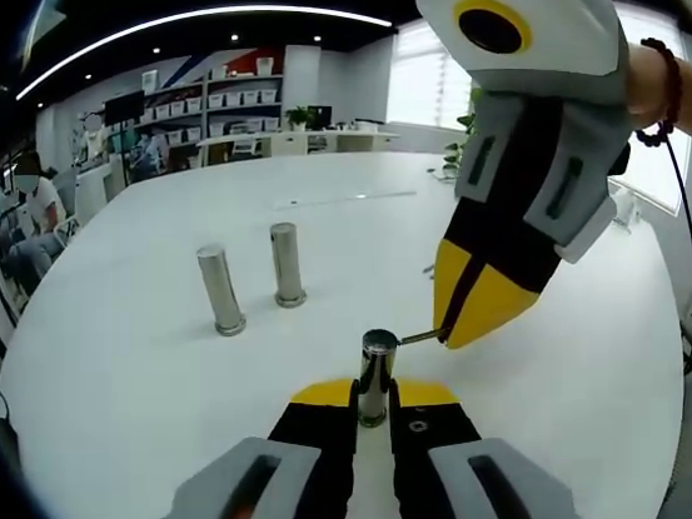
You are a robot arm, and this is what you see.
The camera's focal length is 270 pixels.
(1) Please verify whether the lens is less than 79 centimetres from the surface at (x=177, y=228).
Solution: yep
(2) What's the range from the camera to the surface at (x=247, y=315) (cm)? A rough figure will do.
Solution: 20 centimetres
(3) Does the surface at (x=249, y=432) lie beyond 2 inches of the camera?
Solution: yep
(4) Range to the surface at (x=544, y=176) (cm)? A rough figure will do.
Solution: 8 centimetres
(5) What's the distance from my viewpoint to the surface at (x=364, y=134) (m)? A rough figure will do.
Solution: 3.04 metres
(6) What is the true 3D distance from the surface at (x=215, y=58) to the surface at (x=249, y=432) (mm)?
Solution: 5869 millimetres
